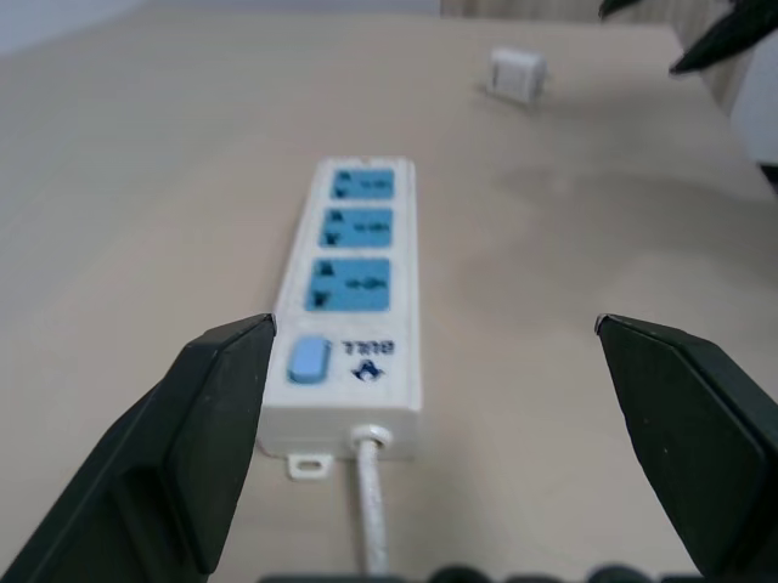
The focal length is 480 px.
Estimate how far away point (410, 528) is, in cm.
15.9
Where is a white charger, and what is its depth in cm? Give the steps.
Location: (517, 73)
Edge pixels: (490, 70), (544, 81)
Size in pixels = √((544 - 490)² + (81 - 70)²) = 55 px
Actual size ≈ 4.6 cm
Depth = focal length · actual size / size in pixels = 480 · 4.6 / 55 = 40.1 cm
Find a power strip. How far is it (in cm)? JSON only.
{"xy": [344, 375], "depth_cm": 16.0}
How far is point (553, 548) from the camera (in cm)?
15.2
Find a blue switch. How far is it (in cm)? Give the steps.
Location: (309, 361)
Edge pixels: (289, 360), (328, 360)
Size in pixels = 328 - 289 = 39 px
Actual size ≈ 1.3 cm
Depth = focal length · actual size / size in pixels = 480 · 1.3 / 39 = 16.0 cm
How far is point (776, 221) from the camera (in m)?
0.278
